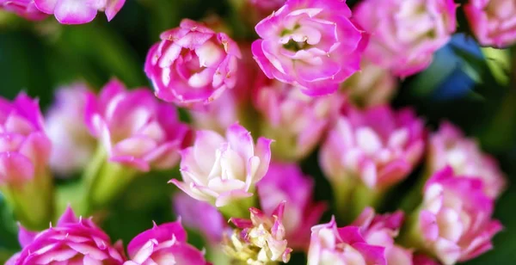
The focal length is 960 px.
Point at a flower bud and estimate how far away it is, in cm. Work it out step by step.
Position in the image: (130, 138)
Opposite edges: (99, 206), (150, 92)
Span in the image = √((150 − 99)² + (206 − 92)²) = 125 px
Actual span ≈ 1.7 cm
Depth = focal length × actual span / span in the image = 960 × 1.7 / 125 = 13.1 cm
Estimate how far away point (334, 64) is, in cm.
11.8
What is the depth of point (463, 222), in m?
0.127
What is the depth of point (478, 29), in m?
0.126
